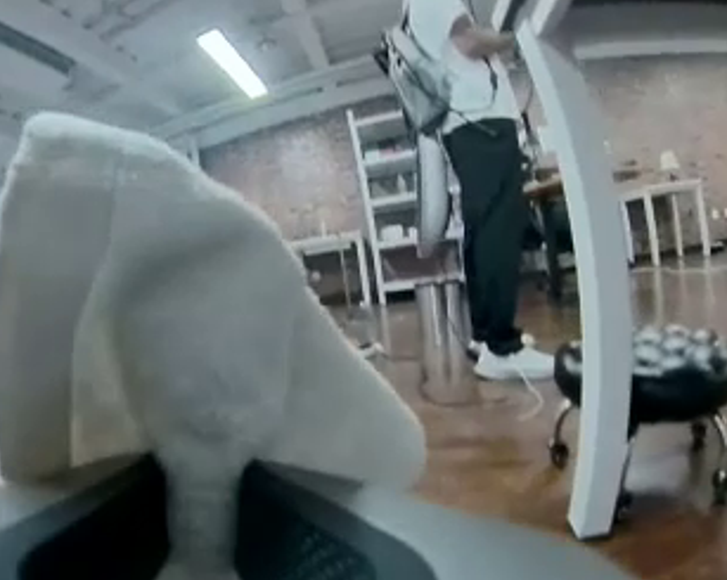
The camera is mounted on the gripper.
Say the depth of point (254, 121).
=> 4.22 m
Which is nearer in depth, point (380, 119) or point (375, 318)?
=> Point (375, 318)
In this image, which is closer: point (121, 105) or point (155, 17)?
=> Point (155, 17)
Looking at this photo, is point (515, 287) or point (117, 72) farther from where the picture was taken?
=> Point (117, 72)
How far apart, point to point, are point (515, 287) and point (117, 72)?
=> 3.69 m
